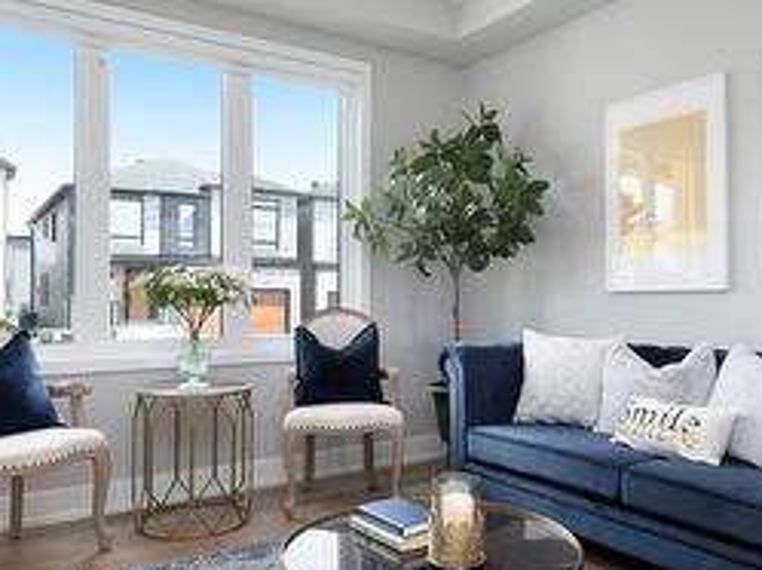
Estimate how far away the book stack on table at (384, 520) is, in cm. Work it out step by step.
Edges: (355, 506), (429, 543)
Actual span ≈ 23.1 cm
Span in the image = √((429 − 355)² + (543 − 506)²) = 83 px
Focal length ≈ 680 px
Depth = focal length × actual span ÷ span in the image = 680 × 23.1 ÷ 83 = 189.3 cm
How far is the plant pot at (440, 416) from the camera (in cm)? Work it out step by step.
Edges: (435, 381), (446, 444)
Actual span ≈ 35.2 cm
Span in the image = √((446 − 435)² + (444 − 381)²) = 64 px
Depth = focal length × actual span ÷ span in the image = 680 × 35.2 ÷ 64 = 374.0 cm
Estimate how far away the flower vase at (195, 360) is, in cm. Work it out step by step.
Edges: (195, 338), (192, 388)
Actual span ≈ 24.7 cm
Span in the image = √((195 − 192)² + (388 − 338)²) = 50 px
Depth = focal length × actual span ÷ span in the image = 680 × 24.7 ÷ 50 = 335.9 cm
